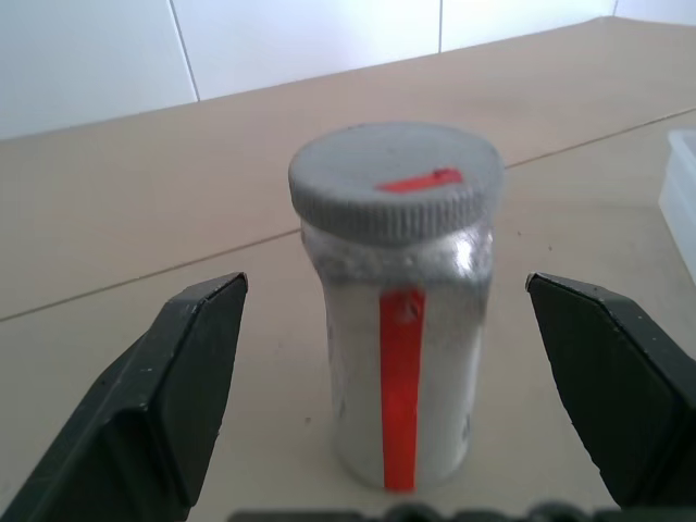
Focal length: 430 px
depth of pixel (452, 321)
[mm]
96 mm

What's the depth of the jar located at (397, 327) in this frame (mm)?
93 mm

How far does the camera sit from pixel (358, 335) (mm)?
98 mm

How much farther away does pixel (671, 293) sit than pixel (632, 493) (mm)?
136 mm

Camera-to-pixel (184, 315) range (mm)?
73 mm

